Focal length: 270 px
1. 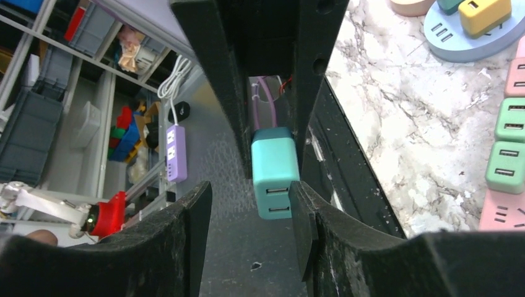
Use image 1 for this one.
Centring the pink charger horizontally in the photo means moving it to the left.
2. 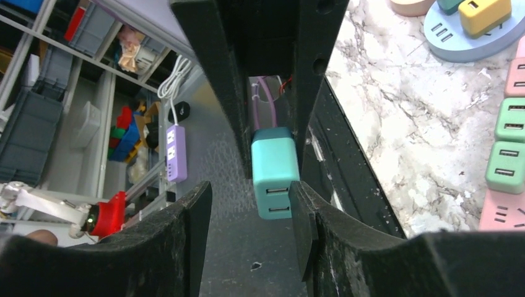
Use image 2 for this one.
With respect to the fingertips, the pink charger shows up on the right side of the frame.
